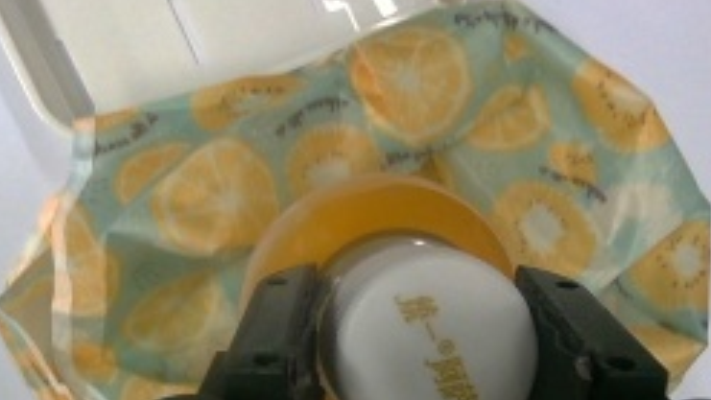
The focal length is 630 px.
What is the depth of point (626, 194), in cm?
25.3
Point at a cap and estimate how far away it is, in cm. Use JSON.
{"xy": [427, 335], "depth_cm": 8.9}
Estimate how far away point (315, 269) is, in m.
0.121
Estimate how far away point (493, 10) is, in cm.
25.1
